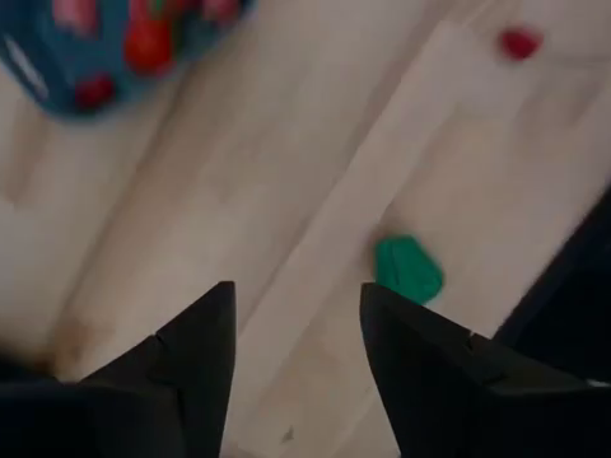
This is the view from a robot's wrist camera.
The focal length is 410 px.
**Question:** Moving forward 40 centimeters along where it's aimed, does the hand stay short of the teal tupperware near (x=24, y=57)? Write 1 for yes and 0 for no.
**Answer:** 0

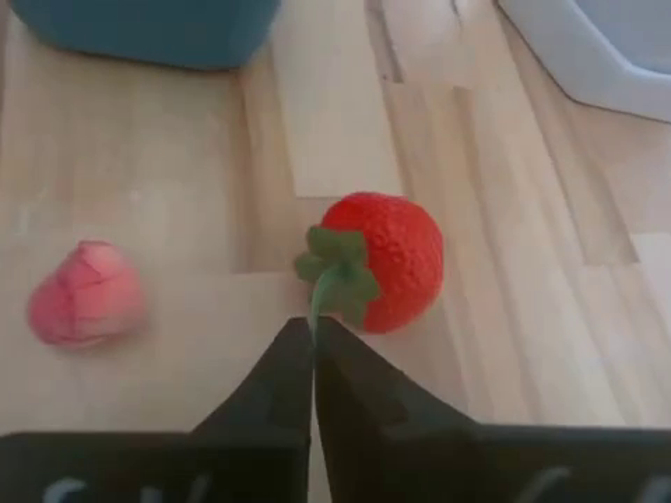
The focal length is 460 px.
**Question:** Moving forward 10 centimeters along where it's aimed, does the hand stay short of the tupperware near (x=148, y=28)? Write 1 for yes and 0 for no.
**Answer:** 0

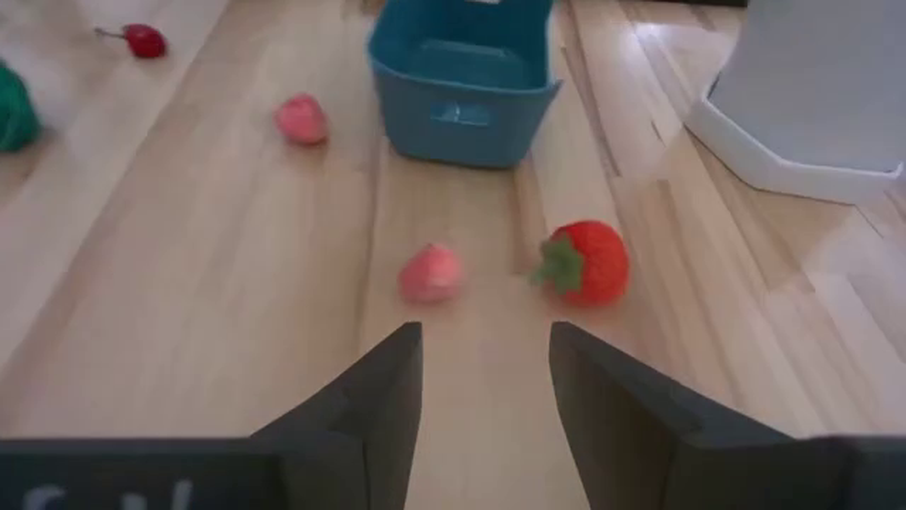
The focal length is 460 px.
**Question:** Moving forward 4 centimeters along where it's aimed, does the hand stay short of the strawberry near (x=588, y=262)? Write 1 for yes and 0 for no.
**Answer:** 1

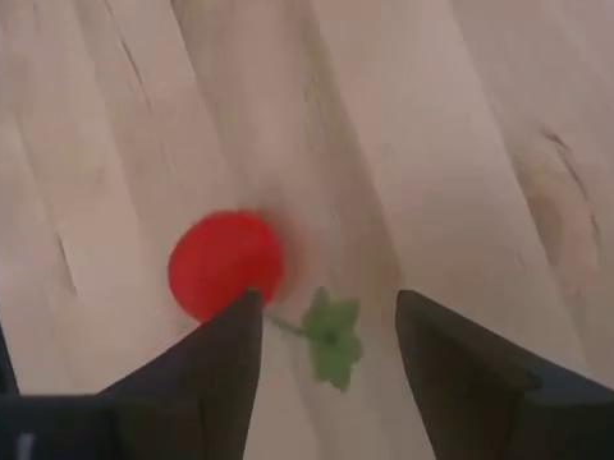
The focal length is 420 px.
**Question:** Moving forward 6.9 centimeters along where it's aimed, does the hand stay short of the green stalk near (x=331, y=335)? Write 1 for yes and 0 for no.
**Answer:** 0

